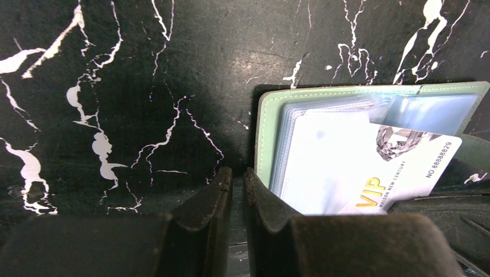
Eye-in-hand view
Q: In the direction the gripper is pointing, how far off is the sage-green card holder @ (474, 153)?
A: 4.3 cm.
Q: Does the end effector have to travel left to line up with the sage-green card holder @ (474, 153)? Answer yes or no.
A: No.
